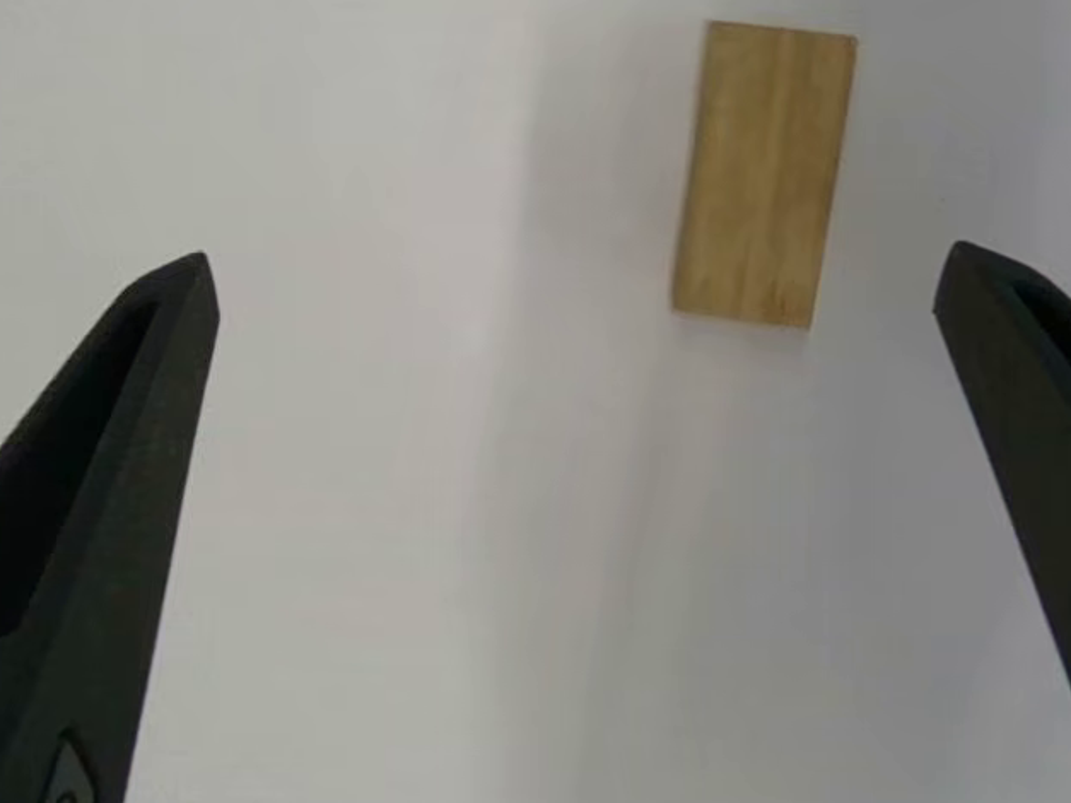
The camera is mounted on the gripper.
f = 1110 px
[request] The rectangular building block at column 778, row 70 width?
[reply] about 2.8 cm
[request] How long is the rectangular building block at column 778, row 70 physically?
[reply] about 5.7 cm
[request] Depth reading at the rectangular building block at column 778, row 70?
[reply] about 21.0 cm
